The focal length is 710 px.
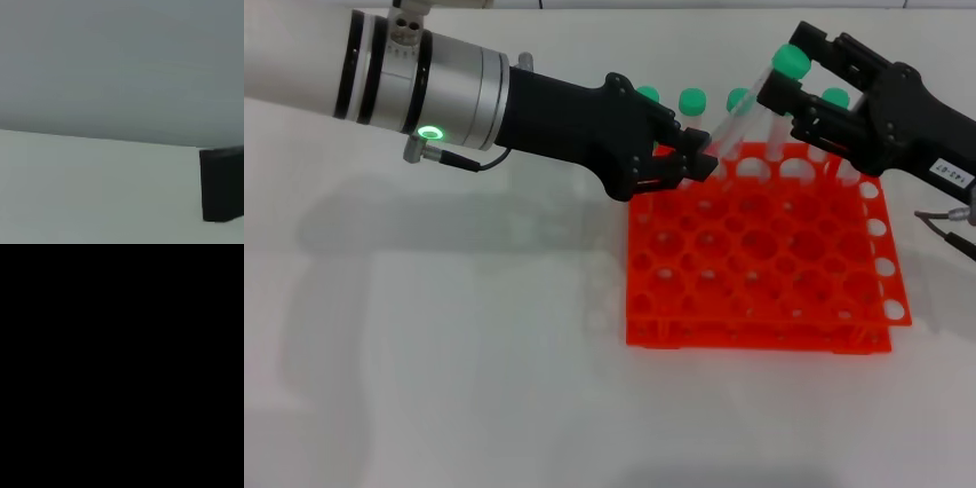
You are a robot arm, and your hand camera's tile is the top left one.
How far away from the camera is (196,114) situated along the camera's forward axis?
2.567 feet

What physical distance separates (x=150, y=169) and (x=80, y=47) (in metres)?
0.15

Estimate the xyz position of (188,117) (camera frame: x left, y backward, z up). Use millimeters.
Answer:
(-73, -785, 5)

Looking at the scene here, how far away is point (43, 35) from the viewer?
77.2 cm

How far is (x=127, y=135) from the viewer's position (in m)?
0.80

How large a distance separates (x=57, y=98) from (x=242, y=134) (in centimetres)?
20.7

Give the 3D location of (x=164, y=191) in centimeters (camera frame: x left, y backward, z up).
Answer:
(-4.1, -67.7, -6.6)

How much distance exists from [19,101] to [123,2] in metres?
0.16

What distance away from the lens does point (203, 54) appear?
759 millimetres

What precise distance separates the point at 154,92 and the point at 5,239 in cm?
27.2

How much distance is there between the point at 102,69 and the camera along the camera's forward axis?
2.549 ft

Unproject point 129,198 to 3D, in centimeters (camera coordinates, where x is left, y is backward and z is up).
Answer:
(-0.7, -66.0, -7.1)

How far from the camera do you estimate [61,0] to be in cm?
75.6

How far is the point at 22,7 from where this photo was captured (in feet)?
2.50

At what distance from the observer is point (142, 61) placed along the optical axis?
769mm

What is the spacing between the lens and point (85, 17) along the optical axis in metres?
0.76

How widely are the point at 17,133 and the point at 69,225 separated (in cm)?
21.3
